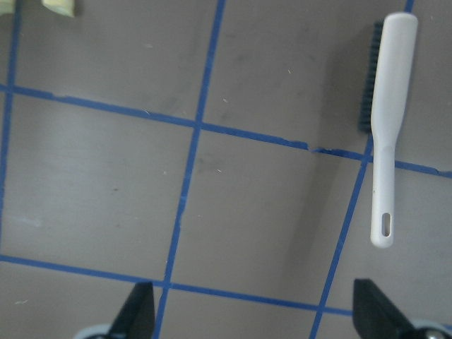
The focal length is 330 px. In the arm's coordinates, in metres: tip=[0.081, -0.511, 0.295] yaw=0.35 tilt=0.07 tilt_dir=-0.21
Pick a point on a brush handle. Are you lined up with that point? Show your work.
Brush handle: pixel (396, 52)
Going straight down, the gripper lands at: (225, 183)
Offset right in the image ≈ 0.199 m
Offset up in the image ≈ 0.158 m
Image right, in the arm's axes = (cos(yaw), sin(yaw)) = (cos(0.35), sin(0.35)) = (0.939, 0.343)
Image up, in the arm's axes = (-sin(yaw), cos(yaw)) = (-0.343, 0.939)
Move = offset right * image right + offset up * image up = 0.199 * (0.939, 0.343) + 0.158 * (-0.343, 0.939) = (0.133, 0.217) m
New position = tip + move = (0.081, -0.511) + (0.133, 0.217) = (0.214, -0.294) m
Length of the move = sqrt(0.133^2 + 0.217^2) = 0.255 m
Lined up (within 0.02 m)? 0.255 >= 0.02, so no
